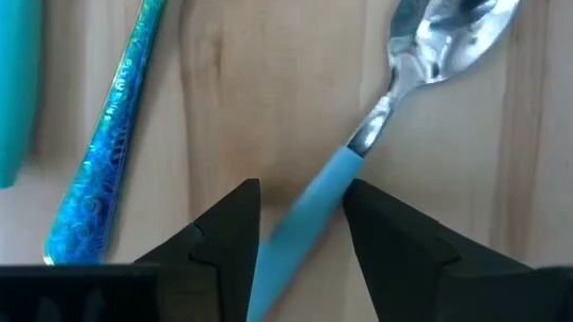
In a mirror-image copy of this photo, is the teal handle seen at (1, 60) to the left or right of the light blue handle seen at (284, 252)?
right
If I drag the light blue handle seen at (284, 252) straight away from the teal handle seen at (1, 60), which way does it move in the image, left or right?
right
